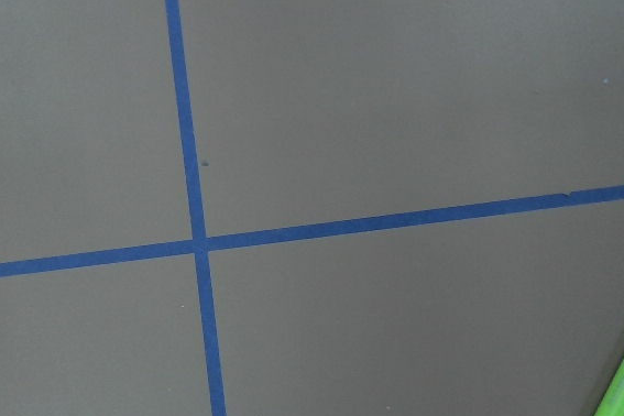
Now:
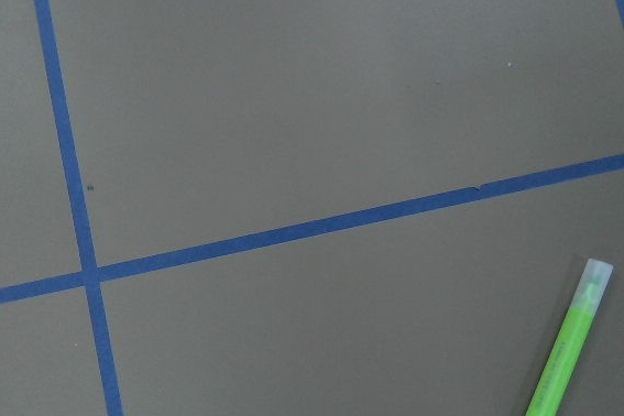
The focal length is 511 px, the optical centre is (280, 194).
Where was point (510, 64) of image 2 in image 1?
[606, 80]
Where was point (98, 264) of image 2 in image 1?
[207, 235]
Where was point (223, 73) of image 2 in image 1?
[335, 68]
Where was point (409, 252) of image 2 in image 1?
[498, 249]
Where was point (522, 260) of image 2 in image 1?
[604, 265]
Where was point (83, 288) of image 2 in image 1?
[192, 255]
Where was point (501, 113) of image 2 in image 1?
[594, 126]
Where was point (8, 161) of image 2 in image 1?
[132, 133]
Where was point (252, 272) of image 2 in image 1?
[348, 254]
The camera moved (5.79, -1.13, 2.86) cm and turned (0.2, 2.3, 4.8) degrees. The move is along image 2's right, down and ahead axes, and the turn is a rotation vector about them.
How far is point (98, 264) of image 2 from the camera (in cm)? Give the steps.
Same point in image 1: (207, 235)
Lens distortion: small
Corrected for the turn = (207, 235) rotated by (-0.2, -2.3, -4.8) degrees = (190, 244)
Disparity in x = 190 - 98 = 92 px
Pixels from centre = 190 - 280 = -90 px
Depth = (focal length * move right - pixels from centre * move ahead) / disparity = (511 * 5.79 - (-90) * 2.86) / 92 = (2958.69 - (-257.4)) / 92 = 3216.09 / 92 = 35.0 cm
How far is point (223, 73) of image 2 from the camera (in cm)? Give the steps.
Same point in image 1: (335, 68)
Lens distortion: small
Corrected for the turn = (335, 68) rotated by (-0.2, -2.3, -4.8) degrees = (304, 67)
Disparity in x = 304 - 223 = 81 px
Pixels from centre = 304 - 280 = 24 px
Depth = (focal length * move right - pixels from centre * move ahead) / disparity = (511 * 5.79 - 24 * 2.86) / 81 = (2958.69 - 68.64) / 81 = 2890.05 / 81 = 35.7 cm
